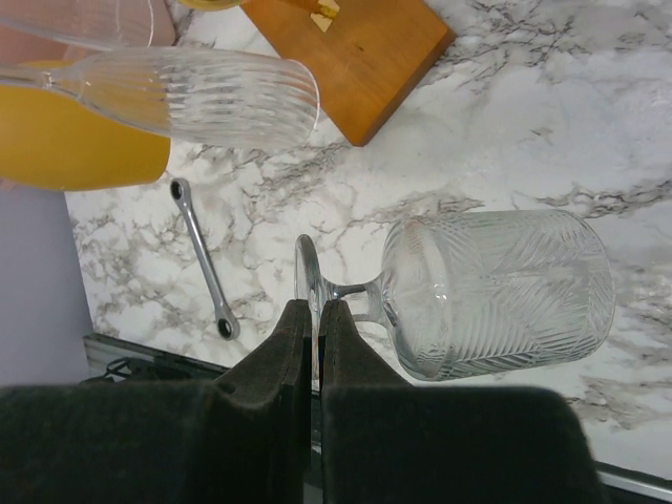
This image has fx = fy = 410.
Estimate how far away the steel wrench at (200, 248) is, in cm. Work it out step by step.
Actual size ~ 23.0 cm
Edges: (177, 179), (232, 339)
Size in pixels = sqrt((232 - 177)**2 + (339 - 179)**2) = 169 px
Depth = focal length * actual size / size in pixels = 410 * 23.0 / 169 = 55.8 cm
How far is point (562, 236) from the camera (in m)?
0.156
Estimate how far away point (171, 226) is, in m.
0.602
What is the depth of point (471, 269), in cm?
14.6
